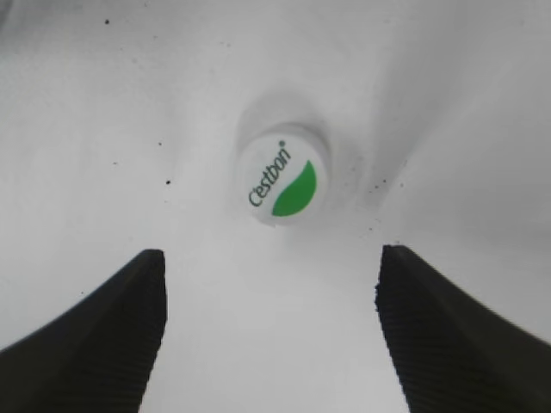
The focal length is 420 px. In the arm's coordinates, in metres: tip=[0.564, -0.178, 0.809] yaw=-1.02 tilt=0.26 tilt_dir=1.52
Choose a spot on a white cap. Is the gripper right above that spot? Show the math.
White cap: pixel (283, 176)
Spot straight below the gripper: (289, 241)
Error right in the image: about 0.000 m
Error up in the image: about 0.026 m
Image right, in the arm's axes = (cos(yaw), sin(yaw)) = (cos(-1.02), sin(-1.02)) = (0.523, -0.852)
Image up, in the arm's axes = (-sin(yaw), cos(yaw)) = (0.852, 0.523)
Move = error right * image right + error up * image up = 0.000 * (0.523, -0.852) + 0.026 * (0.852, 0.523) = (0.022, 0.014) m
Goal = tip + move = (0.564, -0.178) + (0.022, 0.014) = (0.586, -0.164) m
Length of the move = sqrt(0.022^2 + 0.014^2) = 0.026 m
Lined up (within 0.02 m)? 0.026 >= 0.02, so no
